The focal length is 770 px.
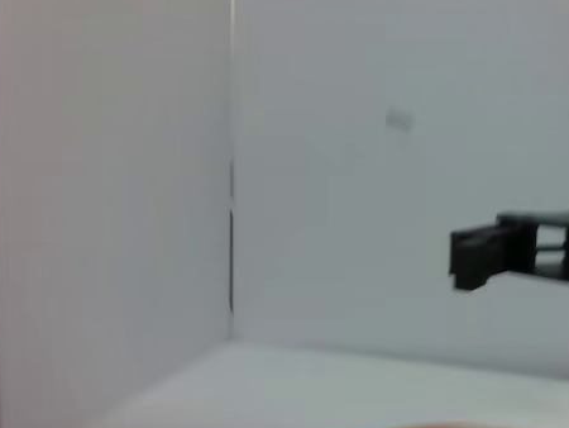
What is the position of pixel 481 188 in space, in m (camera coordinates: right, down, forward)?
(0.213, -0.028, 0.833)

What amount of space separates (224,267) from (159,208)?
0.173 meters

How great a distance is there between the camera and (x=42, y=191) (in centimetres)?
60.4

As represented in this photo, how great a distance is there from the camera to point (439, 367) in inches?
33.20

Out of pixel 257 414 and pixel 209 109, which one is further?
pixel 209 109

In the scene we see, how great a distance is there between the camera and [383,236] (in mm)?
875

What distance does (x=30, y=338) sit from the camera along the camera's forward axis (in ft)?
1.961

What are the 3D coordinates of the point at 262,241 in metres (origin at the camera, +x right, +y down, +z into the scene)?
(-0.027, 0.033, 0.927)

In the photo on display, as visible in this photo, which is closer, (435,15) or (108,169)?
(108,169)

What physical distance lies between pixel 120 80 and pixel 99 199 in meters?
0.111

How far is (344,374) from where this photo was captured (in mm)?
819

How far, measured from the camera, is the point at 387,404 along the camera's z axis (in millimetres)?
727

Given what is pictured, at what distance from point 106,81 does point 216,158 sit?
0.231 meters

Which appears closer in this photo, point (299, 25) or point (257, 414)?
point (257, 414)

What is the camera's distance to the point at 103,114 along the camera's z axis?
676 mm

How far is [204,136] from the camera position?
2.814 ft

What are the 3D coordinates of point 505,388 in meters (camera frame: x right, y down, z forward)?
(0.225, 0.178, 0.781)

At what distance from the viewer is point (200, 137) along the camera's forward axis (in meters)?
0.851

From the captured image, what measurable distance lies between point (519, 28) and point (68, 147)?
0.472 meters

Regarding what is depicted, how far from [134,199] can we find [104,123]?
0.084 metres

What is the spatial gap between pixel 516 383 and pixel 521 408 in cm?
7.5
